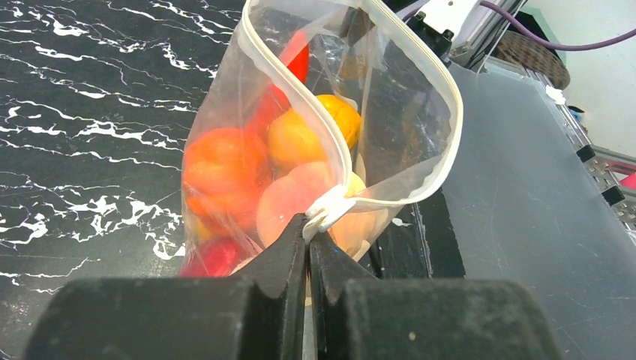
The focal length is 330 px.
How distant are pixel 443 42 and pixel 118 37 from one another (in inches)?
17.96

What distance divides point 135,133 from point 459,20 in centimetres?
43.5

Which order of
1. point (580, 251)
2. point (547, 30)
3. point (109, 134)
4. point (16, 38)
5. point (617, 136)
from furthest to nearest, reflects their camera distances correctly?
1. point (547, 30)
2. point (617, 136)
3. point (580, 251)
4. point (16, 38)
5. point (109, 134)

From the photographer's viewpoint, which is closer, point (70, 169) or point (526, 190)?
point (70, 169)

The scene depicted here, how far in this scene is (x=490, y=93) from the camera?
72.7 centimetres

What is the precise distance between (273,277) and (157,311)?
0.048 metres

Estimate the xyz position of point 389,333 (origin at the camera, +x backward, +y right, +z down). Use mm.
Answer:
(-30, 7, 14)

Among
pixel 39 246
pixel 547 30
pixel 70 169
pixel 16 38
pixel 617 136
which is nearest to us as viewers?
pixel 39 246

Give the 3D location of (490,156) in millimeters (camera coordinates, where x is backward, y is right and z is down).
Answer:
(-583, 323, -48)

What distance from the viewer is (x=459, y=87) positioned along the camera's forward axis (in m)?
0.697

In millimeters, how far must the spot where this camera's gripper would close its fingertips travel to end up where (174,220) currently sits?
233

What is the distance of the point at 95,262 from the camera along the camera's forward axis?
0.289 meters

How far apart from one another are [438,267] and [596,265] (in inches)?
12.04

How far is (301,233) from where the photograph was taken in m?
0.117

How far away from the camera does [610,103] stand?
210.9 cm

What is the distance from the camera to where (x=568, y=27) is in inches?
90.25

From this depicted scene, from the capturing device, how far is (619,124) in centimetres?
206.2

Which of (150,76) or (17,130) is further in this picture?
(150,76)

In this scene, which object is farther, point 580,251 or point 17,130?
point 580,251

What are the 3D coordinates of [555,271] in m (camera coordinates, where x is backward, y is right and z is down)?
(-0.464, 0.352, 0.127)

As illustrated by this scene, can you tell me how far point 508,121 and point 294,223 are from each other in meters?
0.710

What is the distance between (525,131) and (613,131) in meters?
2.085

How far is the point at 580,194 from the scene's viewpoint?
1.980ft

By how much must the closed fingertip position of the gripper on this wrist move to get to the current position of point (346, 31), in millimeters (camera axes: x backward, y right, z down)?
(-67, 26, -120)

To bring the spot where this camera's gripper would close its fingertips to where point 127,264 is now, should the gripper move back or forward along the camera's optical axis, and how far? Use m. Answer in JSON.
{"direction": "forward", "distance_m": 0.147}

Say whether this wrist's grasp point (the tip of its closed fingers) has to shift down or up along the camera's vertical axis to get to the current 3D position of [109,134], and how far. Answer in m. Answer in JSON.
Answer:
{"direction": "up", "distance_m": 0.073}

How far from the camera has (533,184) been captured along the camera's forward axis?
0.573 meters
